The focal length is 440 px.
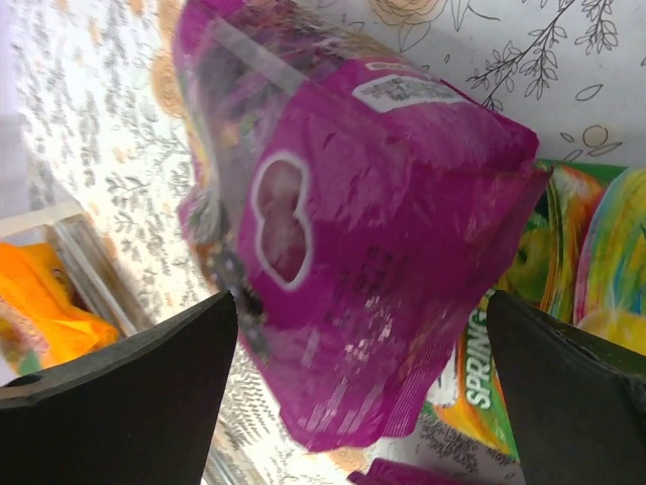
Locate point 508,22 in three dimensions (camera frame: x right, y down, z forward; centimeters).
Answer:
(6.3, -7.5, 14.3)

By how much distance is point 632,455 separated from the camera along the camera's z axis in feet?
0.210

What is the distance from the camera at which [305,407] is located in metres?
0.152

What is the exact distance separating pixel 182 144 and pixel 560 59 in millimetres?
237

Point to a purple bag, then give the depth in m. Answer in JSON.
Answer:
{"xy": [365, 232], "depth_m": 0.109}

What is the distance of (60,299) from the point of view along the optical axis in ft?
1.328

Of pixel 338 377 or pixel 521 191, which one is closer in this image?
pixel 521 191

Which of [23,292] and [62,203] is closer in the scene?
[23,292]

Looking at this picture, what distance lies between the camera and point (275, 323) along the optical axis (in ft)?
0.465

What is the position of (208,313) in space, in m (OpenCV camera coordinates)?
(-0.032, 0.020, 0.126)

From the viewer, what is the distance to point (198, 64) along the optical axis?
5.80 inches

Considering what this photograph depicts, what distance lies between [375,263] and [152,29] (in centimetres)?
24.7

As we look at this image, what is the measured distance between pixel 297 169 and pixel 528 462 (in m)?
0.098

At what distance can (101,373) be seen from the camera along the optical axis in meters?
0.083

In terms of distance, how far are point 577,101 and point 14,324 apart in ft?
1.593

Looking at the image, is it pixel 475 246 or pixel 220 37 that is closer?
pixel 475 246

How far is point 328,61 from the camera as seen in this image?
0.123m

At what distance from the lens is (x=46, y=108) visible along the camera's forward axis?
435 millimetres
